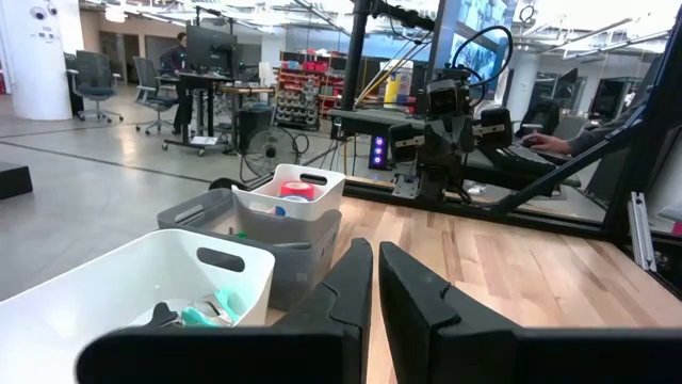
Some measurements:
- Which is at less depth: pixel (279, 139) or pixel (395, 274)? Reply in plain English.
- Pixel (395, 274) sits closer.
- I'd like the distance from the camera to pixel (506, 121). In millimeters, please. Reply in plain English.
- Pixel (506, 121) sits about 544 millimeters away.
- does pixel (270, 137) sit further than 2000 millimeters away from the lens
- yes
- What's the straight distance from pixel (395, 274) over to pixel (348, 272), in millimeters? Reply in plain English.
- That's roughly 11 millimeters.
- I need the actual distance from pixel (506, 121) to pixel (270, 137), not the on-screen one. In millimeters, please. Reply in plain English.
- About 3277 millimeters.
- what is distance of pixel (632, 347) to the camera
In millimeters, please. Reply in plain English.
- Roughly 35 millimeters from the viewpoint.
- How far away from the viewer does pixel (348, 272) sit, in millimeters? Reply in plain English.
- It's roughly 81 millimeters from the lens.
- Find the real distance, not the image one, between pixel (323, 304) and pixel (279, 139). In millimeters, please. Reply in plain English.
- Somewhere around 3742 millimeters.
